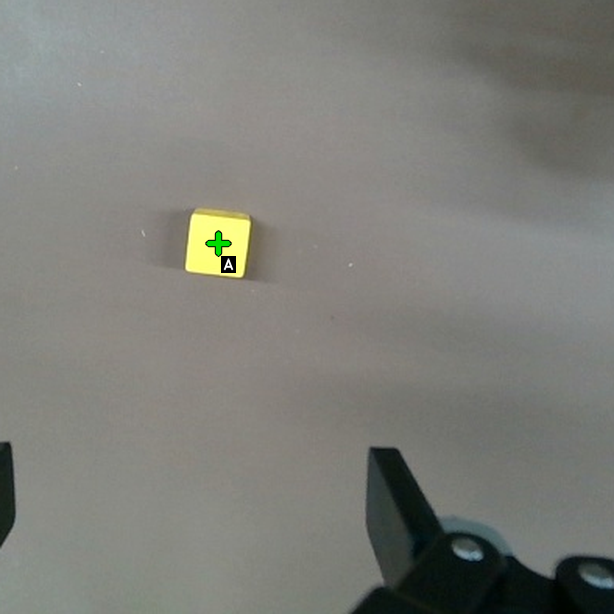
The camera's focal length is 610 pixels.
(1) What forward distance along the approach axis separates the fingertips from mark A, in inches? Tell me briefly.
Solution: 13.6 in in the pointing direction.
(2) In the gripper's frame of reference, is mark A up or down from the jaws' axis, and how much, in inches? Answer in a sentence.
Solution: Go 0.7 in up.
